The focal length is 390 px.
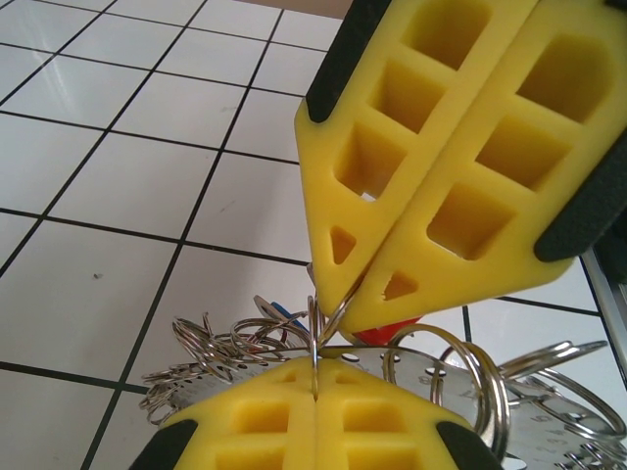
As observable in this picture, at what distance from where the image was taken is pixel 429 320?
25.5 cm

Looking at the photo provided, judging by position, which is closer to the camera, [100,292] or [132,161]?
[100,292]

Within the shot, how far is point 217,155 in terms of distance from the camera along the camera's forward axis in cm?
32.8

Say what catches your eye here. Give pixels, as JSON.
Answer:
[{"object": "keyring", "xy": [220, 342]}, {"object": "keys", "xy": [316, 338]}]

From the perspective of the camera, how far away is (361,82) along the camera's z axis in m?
0.06

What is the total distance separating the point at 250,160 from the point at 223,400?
0.28 meters

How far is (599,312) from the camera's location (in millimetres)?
272

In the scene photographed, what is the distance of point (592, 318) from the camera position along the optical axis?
26.9cm

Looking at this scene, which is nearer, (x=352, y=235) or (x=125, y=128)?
(x=352, y=235)

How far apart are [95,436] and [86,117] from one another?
0.27 m

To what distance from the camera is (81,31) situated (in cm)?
42.3

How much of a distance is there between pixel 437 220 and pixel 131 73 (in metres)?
0.41

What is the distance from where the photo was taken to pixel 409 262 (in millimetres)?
65

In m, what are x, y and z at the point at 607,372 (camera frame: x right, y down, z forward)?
(0.189, 0.087, 0.245)

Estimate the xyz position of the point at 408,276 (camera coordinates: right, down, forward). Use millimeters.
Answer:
(16, 7, 65)

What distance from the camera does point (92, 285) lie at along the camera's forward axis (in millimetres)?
244

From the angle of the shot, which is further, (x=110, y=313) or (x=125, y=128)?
(x=125, y=128)
